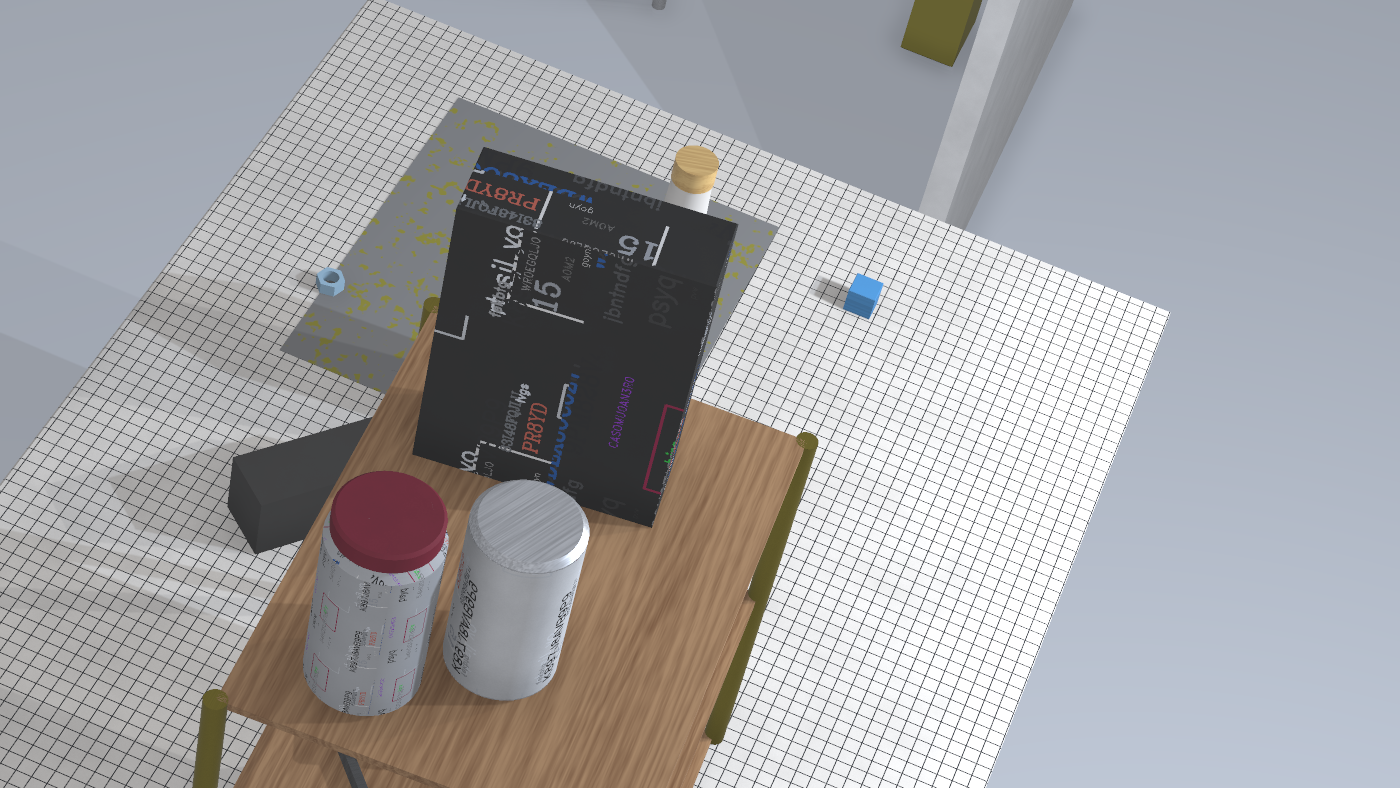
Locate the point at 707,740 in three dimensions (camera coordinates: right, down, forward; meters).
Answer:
(0.005, 0.239, 2.142)

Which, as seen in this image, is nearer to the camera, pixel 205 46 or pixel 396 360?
pixel 396 360

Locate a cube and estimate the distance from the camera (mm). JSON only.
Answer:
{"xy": [863, 296], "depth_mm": 2447}

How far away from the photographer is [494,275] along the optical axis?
1740 millimetres

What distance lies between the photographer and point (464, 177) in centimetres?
248.5

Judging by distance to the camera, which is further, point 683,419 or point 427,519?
point 683,419

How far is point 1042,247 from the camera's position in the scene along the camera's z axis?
393.1 centimetres

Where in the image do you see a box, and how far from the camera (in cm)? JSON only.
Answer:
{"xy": [569, 334], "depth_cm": 175.9}

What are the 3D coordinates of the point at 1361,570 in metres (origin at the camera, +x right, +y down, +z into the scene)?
(0.778, 0.208, 3.653)

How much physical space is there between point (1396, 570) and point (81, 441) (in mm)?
1923

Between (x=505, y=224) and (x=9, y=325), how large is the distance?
192.8 centimetres

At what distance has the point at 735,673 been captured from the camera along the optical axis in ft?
6.855

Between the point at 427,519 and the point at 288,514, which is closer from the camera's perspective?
the point at 427,519

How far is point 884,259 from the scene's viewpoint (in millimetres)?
2512

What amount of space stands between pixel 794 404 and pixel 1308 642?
4.465ft

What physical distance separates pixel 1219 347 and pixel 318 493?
1.930 m

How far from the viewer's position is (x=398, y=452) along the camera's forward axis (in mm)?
1860

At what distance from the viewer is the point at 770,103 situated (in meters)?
4.021

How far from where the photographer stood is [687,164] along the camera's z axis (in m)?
2.095
